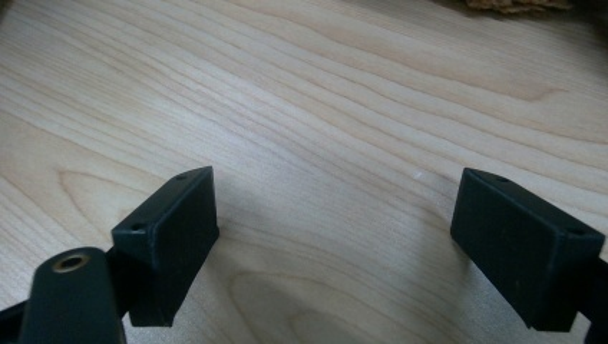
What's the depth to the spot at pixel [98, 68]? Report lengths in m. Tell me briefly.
I'd estimate 0.139m.
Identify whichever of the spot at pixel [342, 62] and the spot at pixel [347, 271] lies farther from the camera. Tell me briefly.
It's the spot at pixel [342, 62].
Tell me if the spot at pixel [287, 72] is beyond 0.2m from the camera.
No.
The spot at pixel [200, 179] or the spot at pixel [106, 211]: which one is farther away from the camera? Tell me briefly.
It would be the spot at pixel [106, 211].
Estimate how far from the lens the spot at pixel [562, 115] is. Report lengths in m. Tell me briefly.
I'd say 0.125m.
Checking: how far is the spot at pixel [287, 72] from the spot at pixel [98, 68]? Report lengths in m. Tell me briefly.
Around 0.086m, point to point.
